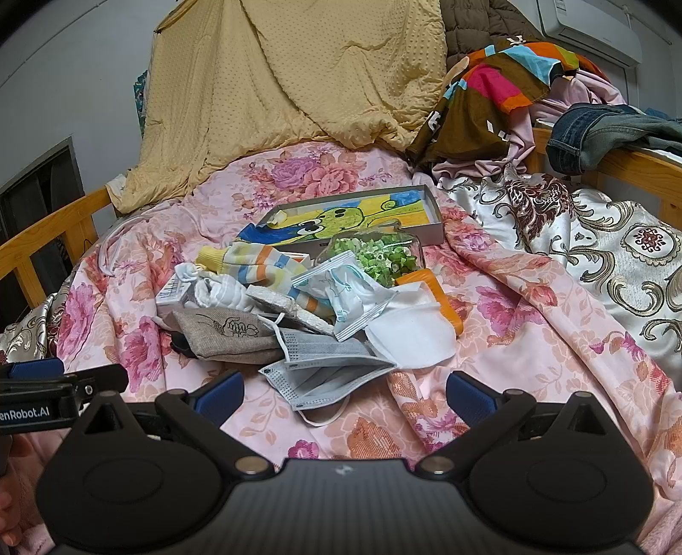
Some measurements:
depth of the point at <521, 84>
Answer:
51.4cm
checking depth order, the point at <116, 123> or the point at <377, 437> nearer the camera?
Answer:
the point at <377, 437>
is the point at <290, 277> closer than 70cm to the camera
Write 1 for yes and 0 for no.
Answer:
1
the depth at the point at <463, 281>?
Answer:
40.3cm
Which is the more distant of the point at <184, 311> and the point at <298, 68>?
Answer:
the point at <298, 68>
